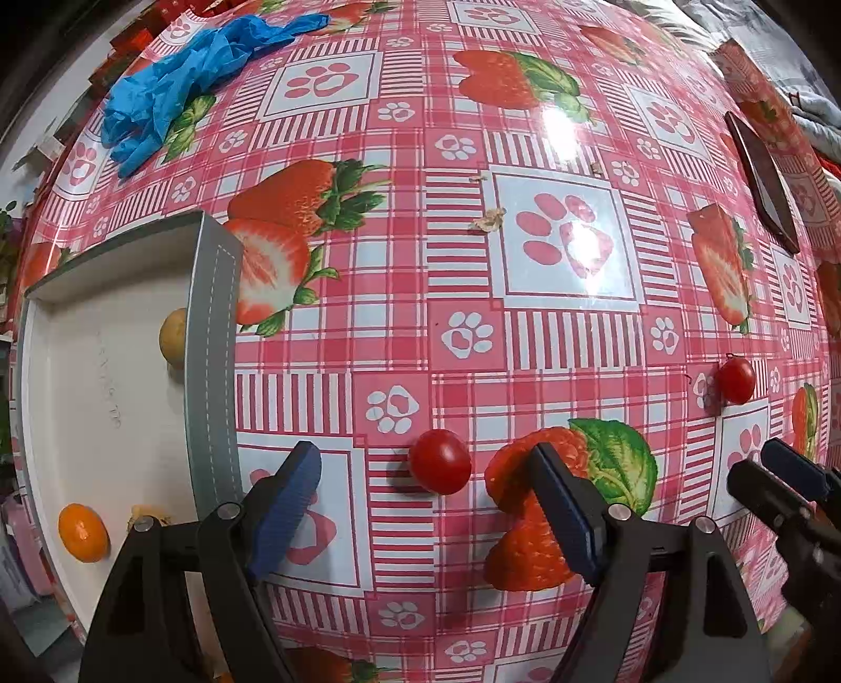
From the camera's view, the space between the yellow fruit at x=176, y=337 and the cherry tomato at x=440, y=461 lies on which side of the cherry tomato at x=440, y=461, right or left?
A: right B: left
B
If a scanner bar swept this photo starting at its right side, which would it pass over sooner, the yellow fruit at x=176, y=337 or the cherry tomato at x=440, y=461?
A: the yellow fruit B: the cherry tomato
B
